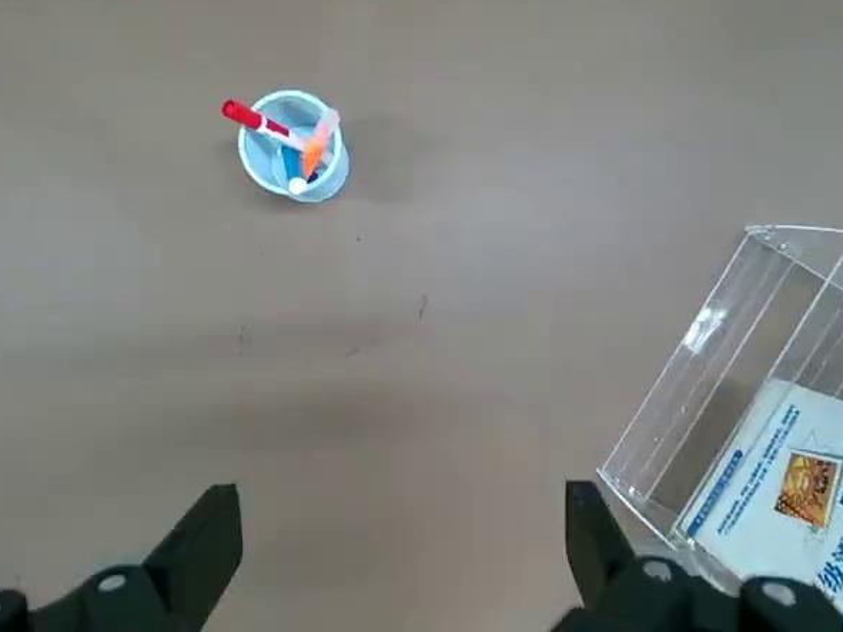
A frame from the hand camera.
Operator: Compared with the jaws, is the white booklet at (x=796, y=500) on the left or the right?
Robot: right
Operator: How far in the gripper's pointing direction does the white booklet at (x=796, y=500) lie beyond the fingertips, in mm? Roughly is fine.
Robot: 273
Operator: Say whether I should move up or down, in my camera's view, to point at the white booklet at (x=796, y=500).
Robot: down
